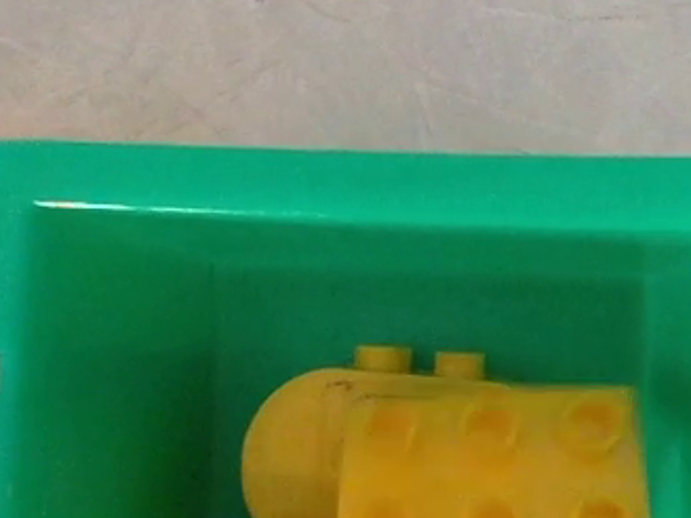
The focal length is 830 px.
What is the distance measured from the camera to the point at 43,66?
21.8cm

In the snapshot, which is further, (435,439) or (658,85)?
(658,85)

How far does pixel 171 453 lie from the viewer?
0.170 m

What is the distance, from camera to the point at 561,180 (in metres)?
0.110

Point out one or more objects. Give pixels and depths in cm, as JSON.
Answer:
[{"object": "green bin", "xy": [89, 403], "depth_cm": 14.0}]

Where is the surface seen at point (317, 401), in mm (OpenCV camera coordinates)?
(-5, 27, 159)

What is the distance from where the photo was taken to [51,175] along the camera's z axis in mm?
126

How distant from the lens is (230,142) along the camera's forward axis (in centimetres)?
20.5

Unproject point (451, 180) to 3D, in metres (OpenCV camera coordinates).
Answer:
(0.015, -0.011, 0.114)

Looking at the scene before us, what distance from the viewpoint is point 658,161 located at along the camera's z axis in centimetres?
10.8

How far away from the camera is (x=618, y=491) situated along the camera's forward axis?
0.123m

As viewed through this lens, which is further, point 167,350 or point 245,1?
point 245,1

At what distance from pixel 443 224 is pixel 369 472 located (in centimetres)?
4.5

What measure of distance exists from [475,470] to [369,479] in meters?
0.017

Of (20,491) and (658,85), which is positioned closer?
(20,491)

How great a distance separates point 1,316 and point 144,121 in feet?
0.312

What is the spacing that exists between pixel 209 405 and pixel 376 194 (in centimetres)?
9.4

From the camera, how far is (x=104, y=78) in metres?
0.214
